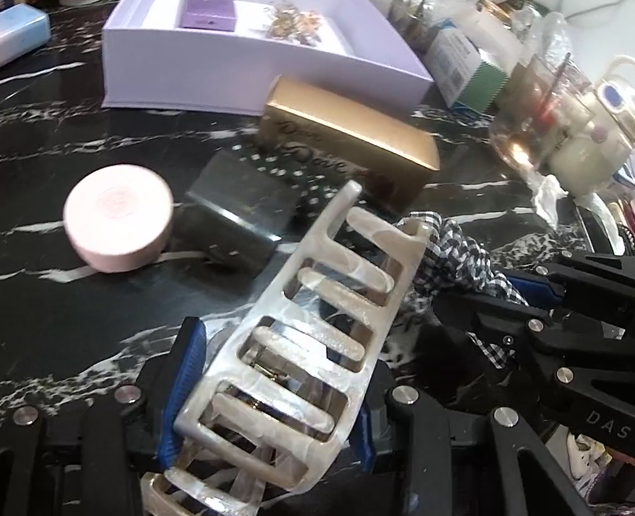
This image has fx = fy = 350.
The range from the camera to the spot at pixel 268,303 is 8.3 cm.
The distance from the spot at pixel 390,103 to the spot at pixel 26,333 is 26.6 cm.
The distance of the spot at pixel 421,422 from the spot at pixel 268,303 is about 4.7 cm.
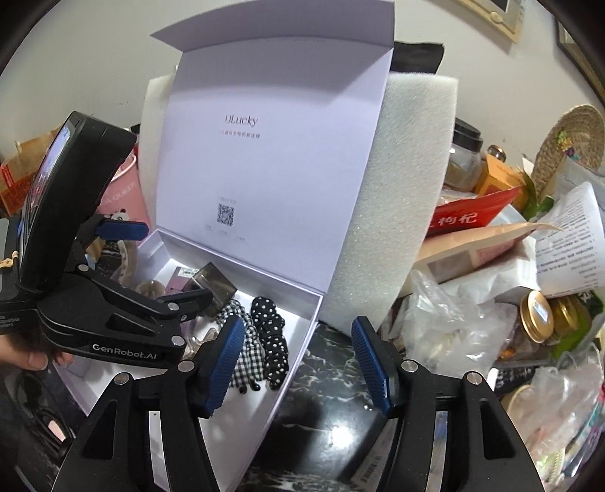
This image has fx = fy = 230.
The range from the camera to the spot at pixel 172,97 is 18.7 cm.
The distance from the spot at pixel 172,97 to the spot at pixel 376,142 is 22.4 cm.
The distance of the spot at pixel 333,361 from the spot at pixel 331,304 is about 6.3 cm.
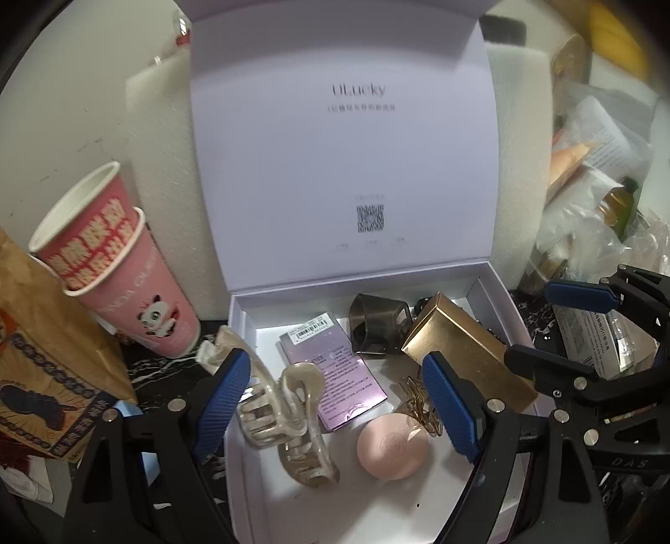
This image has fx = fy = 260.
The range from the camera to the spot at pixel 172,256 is 18.6 cm.
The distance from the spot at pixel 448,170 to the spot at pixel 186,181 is 19.0 cm.
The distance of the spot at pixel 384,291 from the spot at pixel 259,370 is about 12.2 cm.
